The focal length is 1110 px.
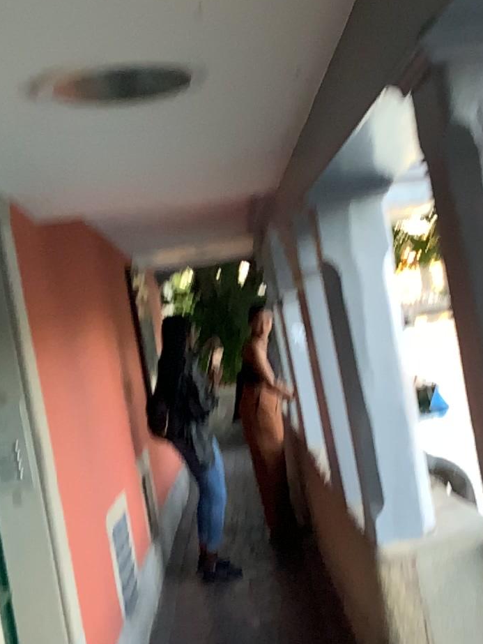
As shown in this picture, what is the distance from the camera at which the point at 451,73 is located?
69.0 inches

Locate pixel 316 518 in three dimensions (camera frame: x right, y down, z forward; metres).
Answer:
(0.31, 0.81, 4.54)

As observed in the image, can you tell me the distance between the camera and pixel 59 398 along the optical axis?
424 centimetres

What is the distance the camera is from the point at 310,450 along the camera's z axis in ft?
14.6

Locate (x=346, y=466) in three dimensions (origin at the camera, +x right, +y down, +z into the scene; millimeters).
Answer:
(404, 553, 4213)

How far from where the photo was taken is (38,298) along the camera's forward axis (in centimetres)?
408

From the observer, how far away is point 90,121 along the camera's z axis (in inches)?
114

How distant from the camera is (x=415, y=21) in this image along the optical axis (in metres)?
1.67

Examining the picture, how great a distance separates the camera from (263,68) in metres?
2.57

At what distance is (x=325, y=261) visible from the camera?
11.9 feet

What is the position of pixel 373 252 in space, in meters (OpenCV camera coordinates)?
(0.41, -0.22, 3.44)

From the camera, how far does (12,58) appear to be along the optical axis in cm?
221

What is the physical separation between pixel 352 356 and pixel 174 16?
1671 mm
